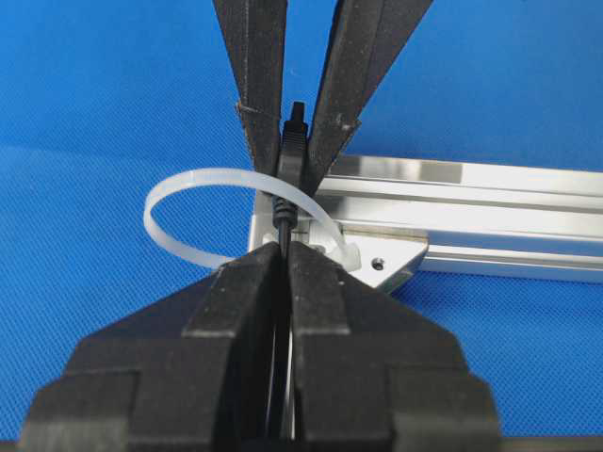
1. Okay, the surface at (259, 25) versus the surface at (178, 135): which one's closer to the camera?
The surface at (259, 25).
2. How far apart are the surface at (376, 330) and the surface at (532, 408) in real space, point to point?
About 0.134 m.
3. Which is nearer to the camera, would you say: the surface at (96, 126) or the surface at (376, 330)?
The surface at (376, 330).
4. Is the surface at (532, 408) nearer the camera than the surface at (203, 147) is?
Yes.
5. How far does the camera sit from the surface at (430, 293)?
About 0.218 m.
